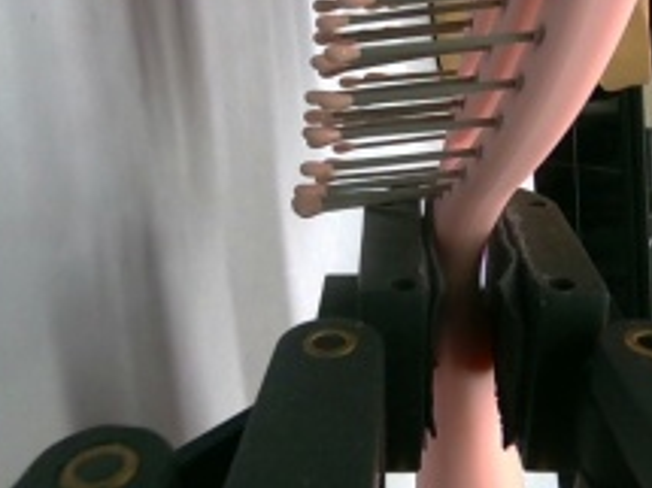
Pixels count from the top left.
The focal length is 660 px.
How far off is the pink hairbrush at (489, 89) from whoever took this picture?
about 8.0 centimeters

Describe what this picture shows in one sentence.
A black gripper holds a pink hairbrush with grey, pink-tipped bristles in front of a pale, softly streaked background.

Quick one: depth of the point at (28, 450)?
about 8.9 centimeters

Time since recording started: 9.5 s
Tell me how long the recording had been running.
9.5 seconds

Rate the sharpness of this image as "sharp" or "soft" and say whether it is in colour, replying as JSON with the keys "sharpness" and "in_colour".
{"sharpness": "soft", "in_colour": true}

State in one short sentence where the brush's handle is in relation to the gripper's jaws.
The handle is between the gripper's two jaws.

